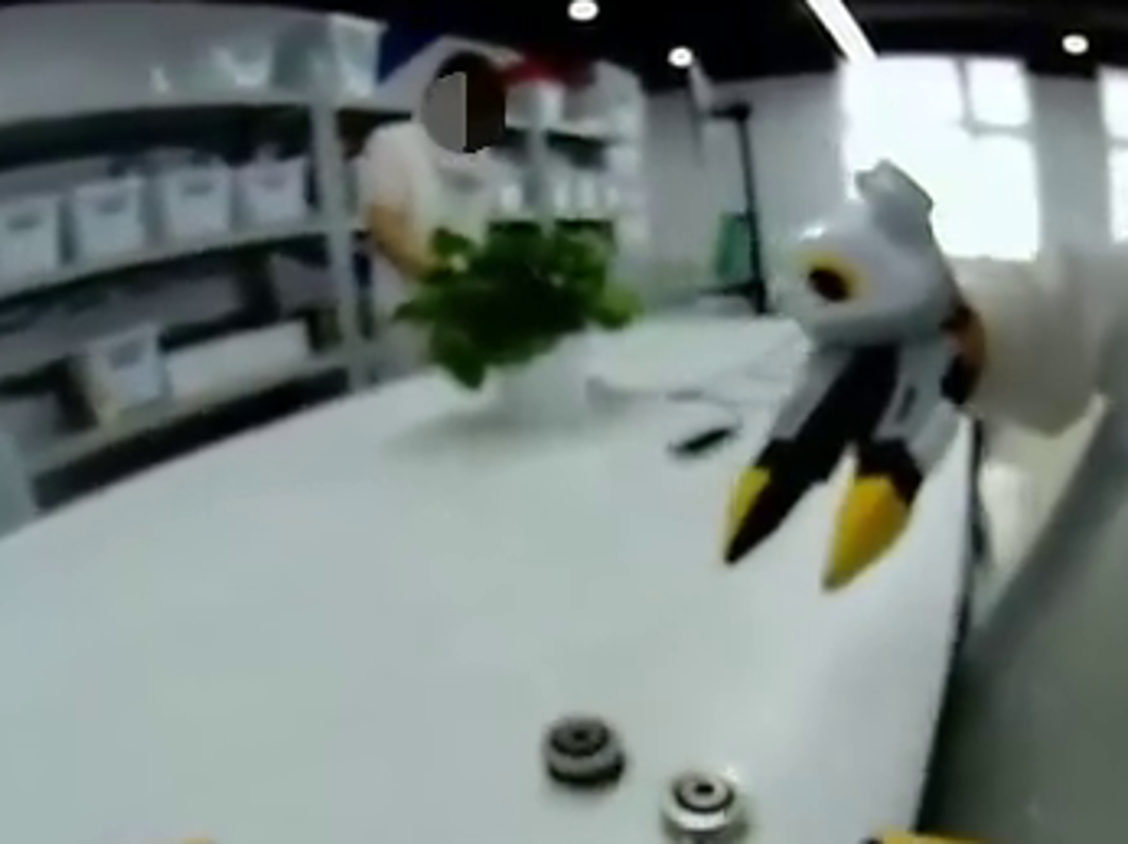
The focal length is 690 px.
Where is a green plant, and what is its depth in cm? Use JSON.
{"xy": [497, 301], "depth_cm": 91.6}
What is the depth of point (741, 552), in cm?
31.6
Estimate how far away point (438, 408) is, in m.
1.214
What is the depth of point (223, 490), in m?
0.922
